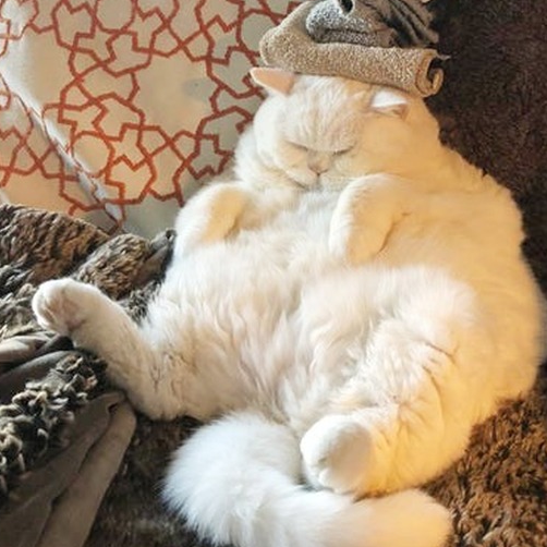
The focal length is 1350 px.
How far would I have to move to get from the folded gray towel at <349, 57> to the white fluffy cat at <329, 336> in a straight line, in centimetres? approximately 22.4 centimetres
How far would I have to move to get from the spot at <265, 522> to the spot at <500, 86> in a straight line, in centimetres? approximately 39.9 centimetres
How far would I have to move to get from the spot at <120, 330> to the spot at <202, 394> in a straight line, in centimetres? approximately 7.3 centimetres
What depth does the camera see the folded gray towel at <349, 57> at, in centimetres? approximately 103.2 centimetres
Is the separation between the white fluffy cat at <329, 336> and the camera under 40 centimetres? no
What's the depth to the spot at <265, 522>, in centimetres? approximately 81.9 centimetres
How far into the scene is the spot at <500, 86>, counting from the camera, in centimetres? approximately 105.8 centimetres
